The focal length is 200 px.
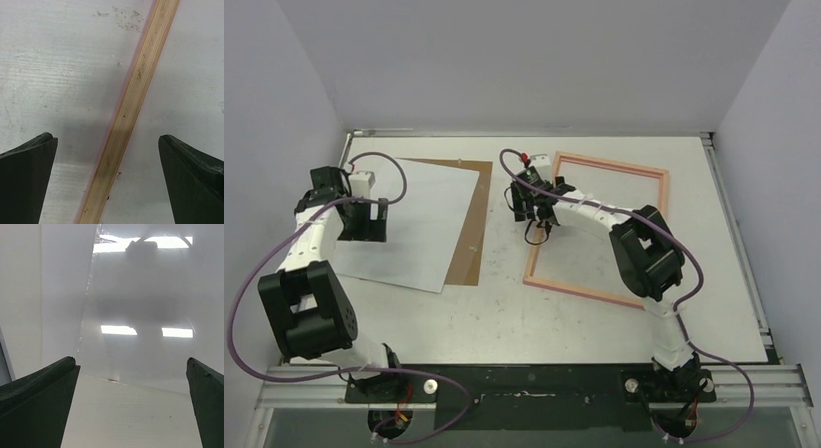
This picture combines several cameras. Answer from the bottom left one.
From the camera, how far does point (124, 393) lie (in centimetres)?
26.0

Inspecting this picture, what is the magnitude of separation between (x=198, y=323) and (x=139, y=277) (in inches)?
3.17

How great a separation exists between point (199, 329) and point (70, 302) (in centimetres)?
14.5

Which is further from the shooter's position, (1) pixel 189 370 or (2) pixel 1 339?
(2) pixel 1 339

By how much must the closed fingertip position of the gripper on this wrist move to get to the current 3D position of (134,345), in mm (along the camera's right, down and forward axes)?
(12, -8, 84)

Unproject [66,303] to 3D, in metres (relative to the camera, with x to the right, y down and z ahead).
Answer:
(-0.048, -0.035, 0.228)

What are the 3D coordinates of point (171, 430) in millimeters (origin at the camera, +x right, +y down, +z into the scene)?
(83, 134, 274)

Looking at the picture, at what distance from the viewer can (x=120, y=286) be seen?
0.211m

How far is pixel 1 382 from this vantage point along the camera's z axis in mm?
283

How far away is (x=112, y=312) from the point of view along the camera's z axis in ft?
0.731

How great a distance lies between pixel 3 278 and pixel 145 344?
168mm

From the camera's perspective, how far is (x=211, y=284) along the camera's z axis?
19.4cm

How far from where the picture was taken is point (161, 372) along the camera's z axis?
9.45 inches

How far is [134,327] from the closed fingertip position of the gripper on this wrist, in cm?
8.2

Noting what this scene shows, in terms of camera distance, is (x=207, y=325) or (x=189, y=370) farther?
(x=207, y=325)

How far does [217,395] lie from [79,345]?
0.182 m

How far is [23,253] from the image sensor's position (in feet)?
0.706

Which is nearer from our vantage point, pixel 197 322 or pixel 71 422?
pixel 197 322

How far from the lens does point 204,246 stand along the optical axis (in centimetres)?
18.3

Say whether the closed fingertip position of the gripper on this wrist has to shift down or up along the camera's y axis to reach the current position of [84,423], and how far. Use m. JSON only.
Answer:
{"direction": "down", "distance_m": 0.105}

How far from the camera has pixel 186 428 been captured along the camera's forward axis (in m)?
0.268

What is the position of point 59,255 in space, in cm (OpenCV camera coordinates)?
(-5.1, -8.0, 21.0)

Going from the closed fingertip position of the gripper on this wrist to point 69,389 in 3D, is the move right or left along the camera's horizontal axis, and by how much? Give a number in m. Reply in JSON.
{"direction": "left", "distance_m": 0.041}

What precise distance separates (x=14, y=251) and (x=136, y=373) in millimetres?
185

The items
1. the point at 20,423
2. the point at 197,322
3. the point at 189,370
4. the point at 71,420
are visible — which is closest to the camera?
the point at 20,423

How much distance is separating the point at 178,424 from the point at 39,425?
22.5 cm

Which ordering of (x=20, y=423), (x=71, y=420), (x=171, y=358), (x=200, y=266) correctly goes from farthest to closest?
1. (x=71, y=420)
2. (x=171, y=358)
3. (x=200, y=266)
4. (x=20, y=423)
